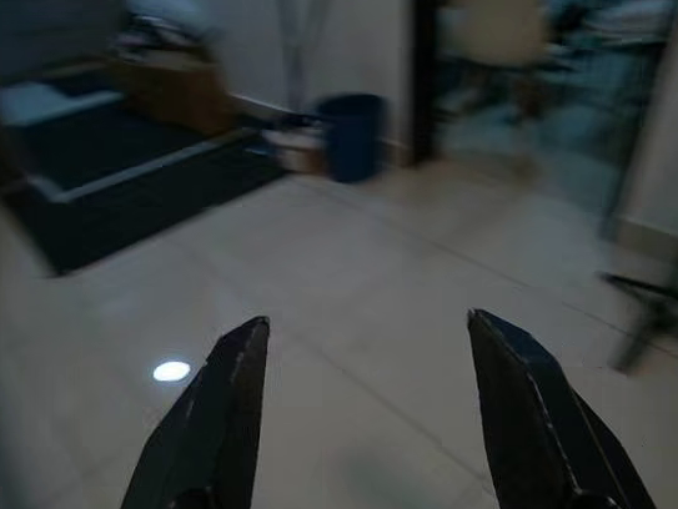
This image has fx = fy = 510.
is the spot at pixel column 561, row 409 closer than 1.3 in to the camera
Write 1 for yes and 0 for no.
0
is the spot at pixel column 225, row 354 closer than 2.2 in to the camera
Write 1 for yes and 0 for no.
0
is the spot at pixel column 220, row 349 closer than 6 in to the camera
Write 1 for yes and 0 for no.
1
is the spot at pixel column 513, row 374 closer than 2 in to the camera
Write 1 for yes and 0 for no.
0
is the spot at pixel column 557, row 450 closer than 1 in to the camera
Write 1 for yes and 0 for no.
0
